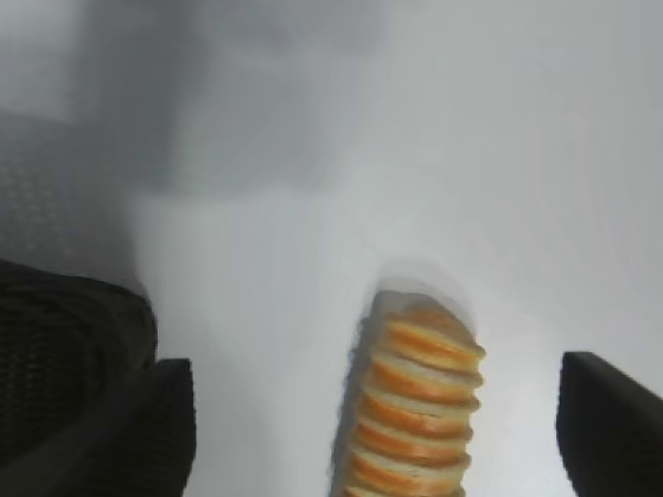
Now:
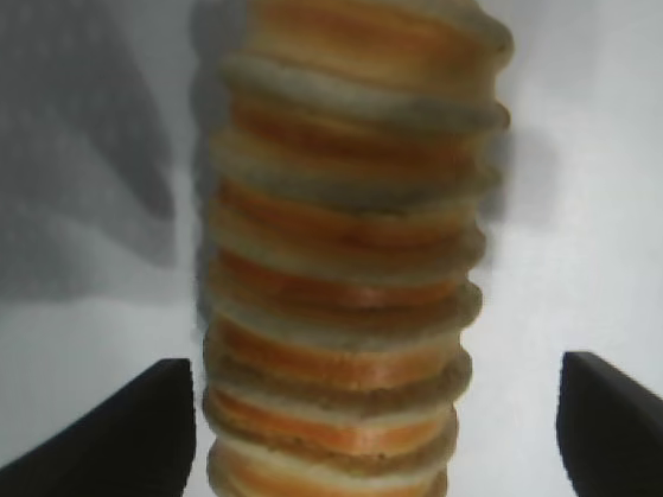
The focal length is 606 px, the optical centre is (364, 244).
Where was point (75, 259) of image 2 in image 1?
[213, 403]
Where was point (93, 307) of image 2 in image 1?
[216, 425]
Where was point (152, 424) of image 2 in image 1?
on the gripper
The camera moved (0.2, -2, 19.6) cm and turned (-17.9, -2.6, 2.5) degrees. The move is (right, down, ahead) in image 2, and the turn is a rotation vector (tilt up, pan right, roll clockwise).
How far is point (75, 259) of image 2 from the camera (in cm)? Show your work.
In image 1: (213, 403)
Lens distortion: small
Corrected for the turn = (213, 403) rotated by (17.9, 2.6, -2.5) degrees = (249, 215)
Disparity in x = 249 - 75 = 174 px
Pixels from centre = 249 - 364 = -115 px
Depth = (focal length · move right - pixels from centre · move ahead) / disparity = (606 · 0.2 - (-115) · 19.6) / 174 = (121.2 - (-2254)) / 174 = 2375.2 / 174 = 13.7 cm
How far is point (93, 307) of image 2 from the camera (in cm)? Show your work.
In image 1: (216, 425)
Lens distortion: small
Corrected for the turn = (216, 425) rotated by (17.9, 2.6, -2.5) degrees = (254, 235)
Disparity in x = 254 - 93 = 161 px
Pixels from centre = 254 - 364 = -110 px
Depth = (focal length · move right - pixels from centre · move ahead) / disparity = (606 · 0.2 - (-110) · 19.6) / 161 = (121.2 - (-2156)) / 161 = 2277.2 / 161 = 14.1 cm
